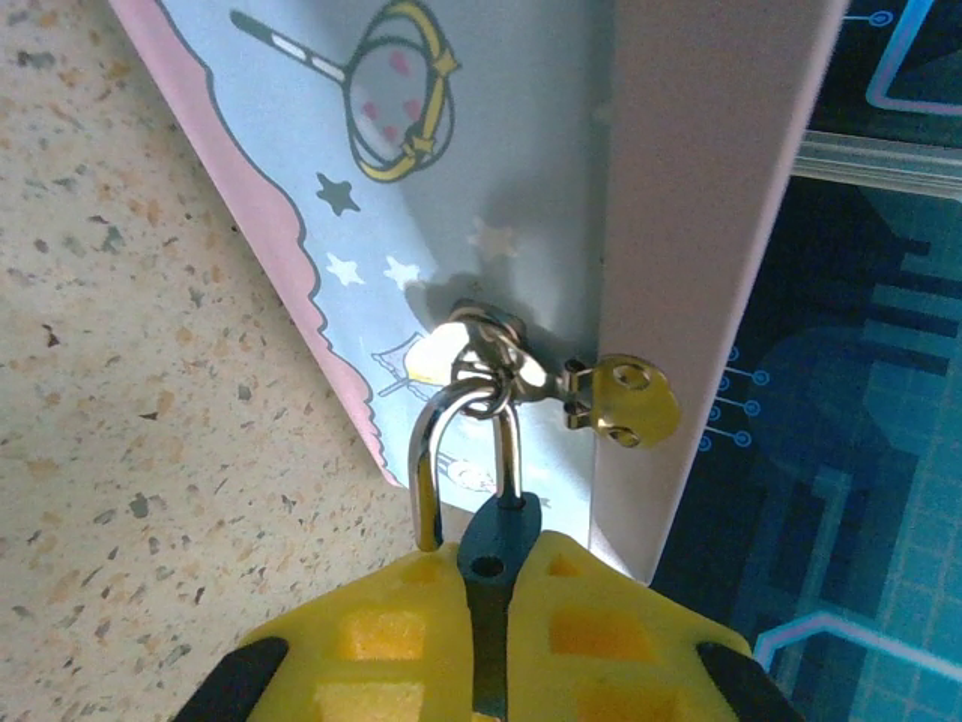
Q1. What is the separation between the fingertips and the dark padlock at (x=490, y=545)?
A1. 1.1 centimetres

